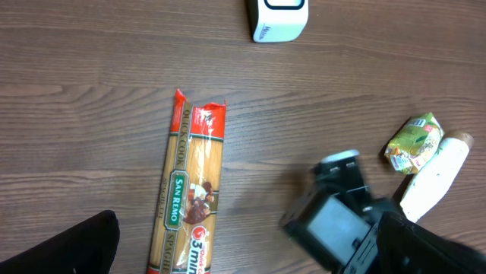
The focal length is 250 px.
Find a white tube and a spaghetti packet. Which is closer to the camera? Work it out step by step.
White tube: at (430, 183), depth ≈ 44.7 cm
Spaghetti packet: at (183, 238), depth ≈ 32.8 cm
Depths: 32.8 < 44.7
Closer: spaghetti packet
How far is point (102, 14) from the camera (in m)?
0.382
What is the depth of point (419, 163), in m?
0.427
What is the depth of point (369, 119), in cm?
48.1
